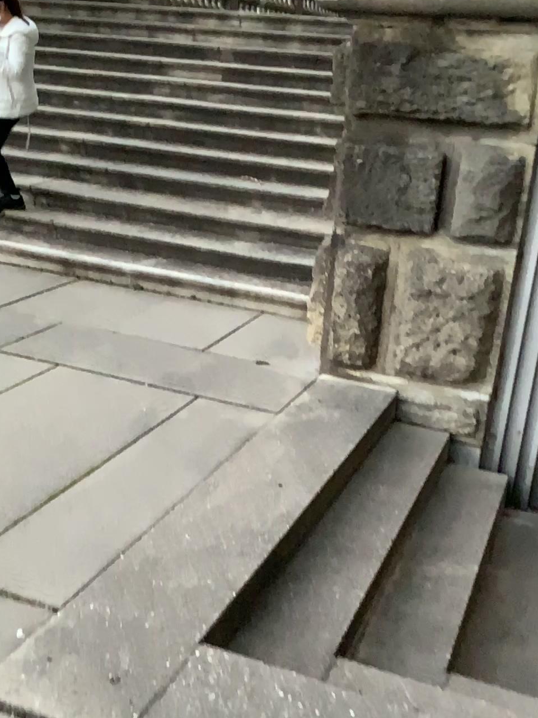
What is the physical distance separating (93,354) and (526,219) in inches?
85.0

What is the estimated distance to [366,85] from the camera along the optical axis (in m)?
3.94

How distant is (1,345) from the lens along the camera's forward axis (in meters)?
4.44

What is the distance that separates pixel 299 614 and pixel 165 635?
52 cm

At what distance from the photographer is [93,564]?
105 inches

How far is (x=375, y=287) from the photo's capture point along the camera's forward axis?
417 centimetres

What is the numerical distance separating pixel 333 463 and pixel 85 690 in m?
1.59

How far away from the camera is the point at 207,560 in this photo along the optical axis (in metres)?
2.73

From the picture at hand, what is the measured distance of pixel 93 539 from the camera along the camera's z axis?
2.80 meters

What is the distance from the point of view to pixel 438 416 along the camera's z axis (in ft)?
13.9

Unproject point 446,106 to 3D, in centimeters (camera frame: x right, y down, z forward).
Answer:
(76, -108, 383)

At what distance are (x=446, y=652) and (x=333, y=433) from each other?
111 centimetres

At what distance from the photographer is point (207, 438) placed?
363 centimetres

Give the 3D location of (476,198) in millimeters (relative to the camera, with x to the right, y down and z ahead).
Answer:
(905, -698, 3904)

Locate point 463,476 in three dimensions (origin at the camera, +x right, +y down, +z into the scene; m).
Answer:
(0.91, 0.55, 4.13)

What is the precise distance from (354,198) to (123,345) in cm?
142

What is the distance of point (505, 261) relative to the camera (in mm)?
3948
